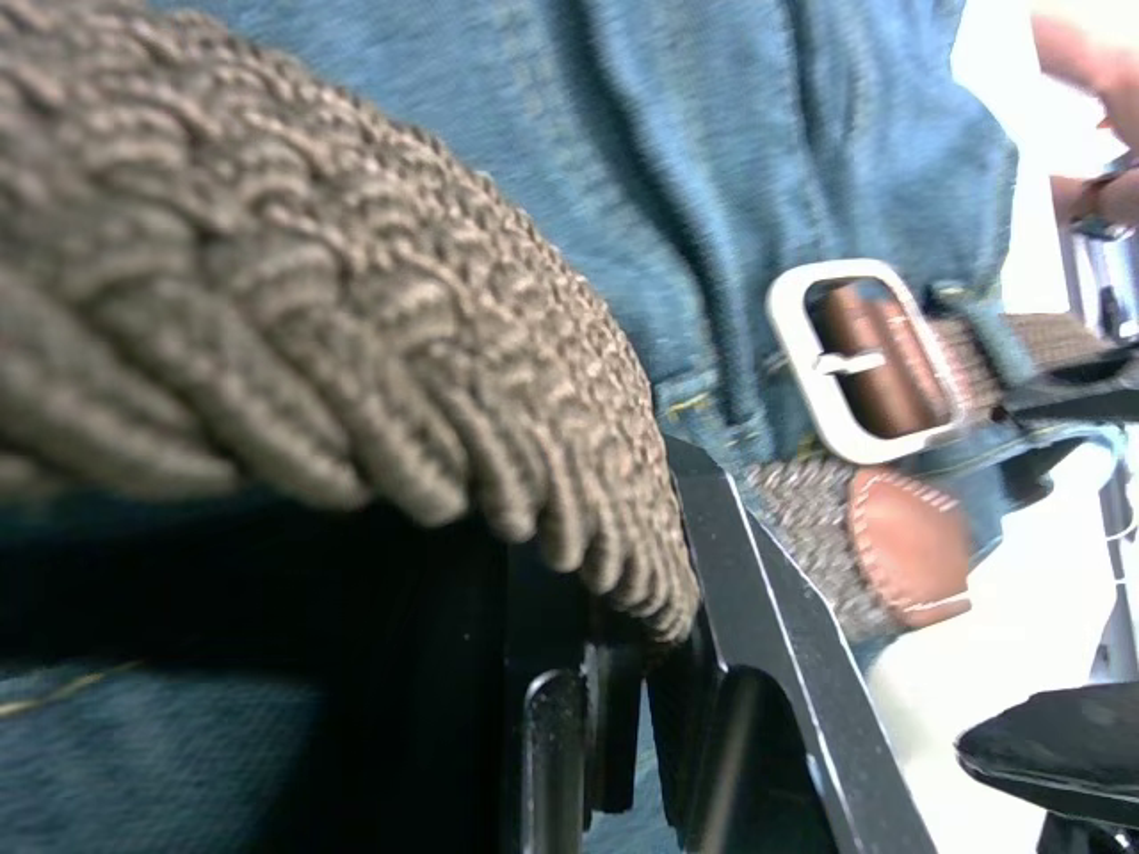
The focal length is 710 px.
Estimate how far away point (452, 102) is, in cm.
10.2
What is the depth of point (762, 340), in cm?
13.0
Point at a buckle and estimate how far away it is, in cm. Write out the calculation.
Location: (815, 369)
Edges: (825, 263), (907, 454)
Apparent size = √((907 − 825)² + (454 − 263)²) = 208 px
Physical size ≈ 4.2 cm
Depth = focal length × physical size ÷ apparent size = 710 × 4.2 ÷ 208 = 14.3 cm
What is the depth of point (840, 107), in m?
0.171
